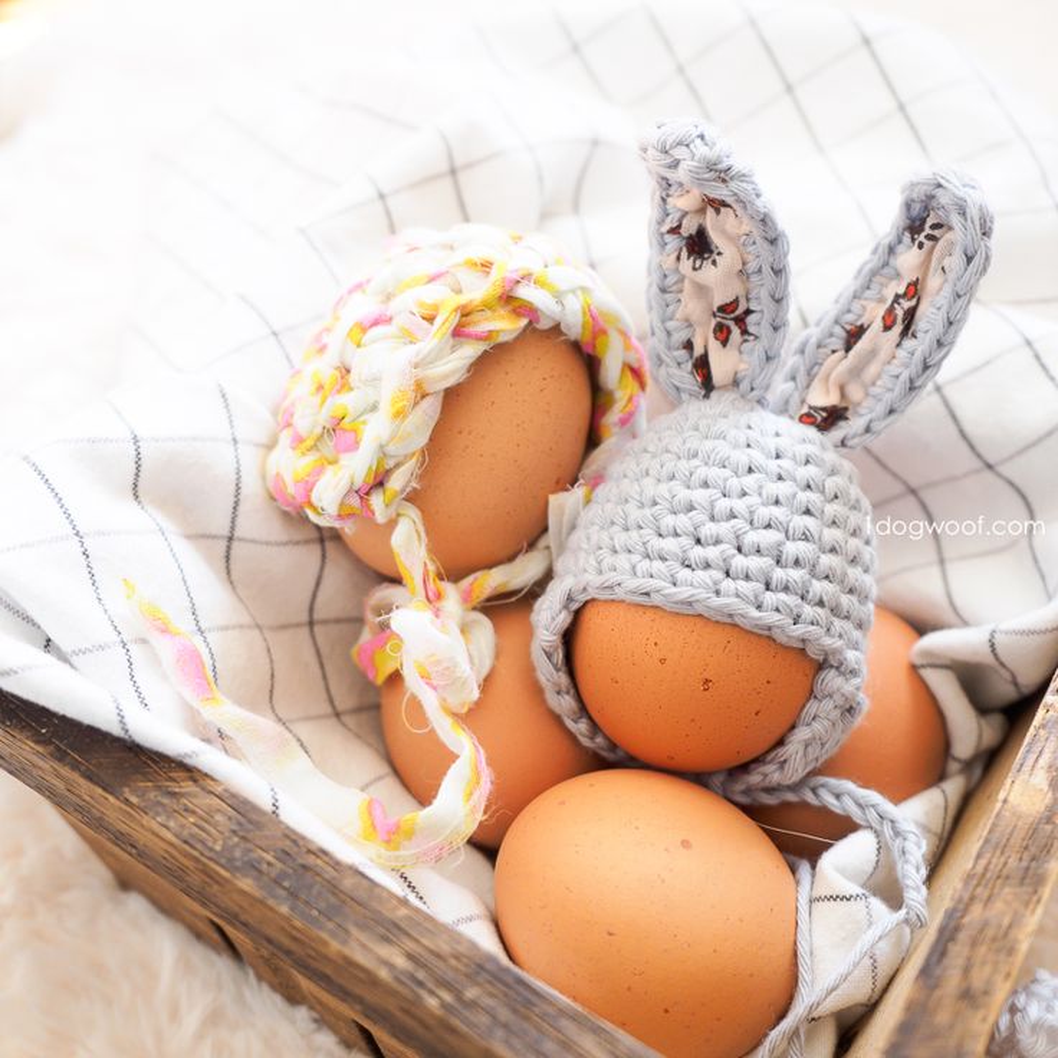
Tell me how wide the crochet bunny ear at (710, 268) is. Answer in a sentence.
Answer: From the image, the width of the crochet bunny ear at (710, 268) is estimated at 23 mm.
How long is it, the crochet bunny ear at (710, 268)? Answer in a sentence.
Answer: At its longest, the crochet bunny ear at (710, 268) measures roughly 46 mm.
Measure the straight-line distance from the gray crochet hat at (764, 439) to the brown egg at (873, 745). Answer in a sentence.
Answer: A string stretched from the gray crochet hat at (764, 439) to the brown egg at (873, 745) would measure 63 mm.
What's the end-to-end length of the gray crochet hat at (764, 439)? Answer in a sentence.
Answer: The estimate for the length of the gray crochet hat at (764, 439) is 107 mm.
Compute the depth of the gray crochet hat at (764, 439) in camera coordinates. Answer in a sentence.
Answer: The distance between the camera and the gray crochet hat at (764, 439) comes out to 289 mm.
